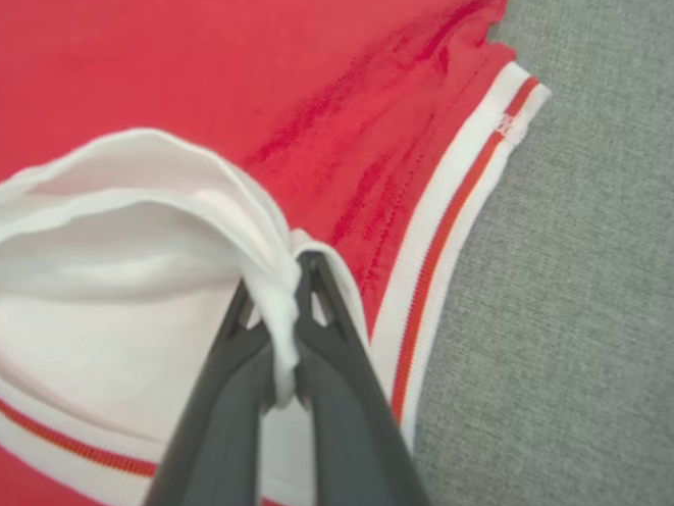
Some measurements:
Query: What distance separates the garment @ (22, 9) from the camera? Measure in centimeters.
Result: 15.7 centimeters
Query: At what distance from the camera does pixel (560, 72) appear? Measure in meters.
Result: 0.174 meters
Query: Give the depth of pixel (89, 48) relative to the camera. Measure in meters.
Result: 0.155 meters
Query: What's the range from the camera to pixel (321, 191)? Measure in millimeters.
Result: 146 millimeters
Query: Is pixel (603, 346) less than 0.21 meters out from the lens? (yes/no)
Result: Yes
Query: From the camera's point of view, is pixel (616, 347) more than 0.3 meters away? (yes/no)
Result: No
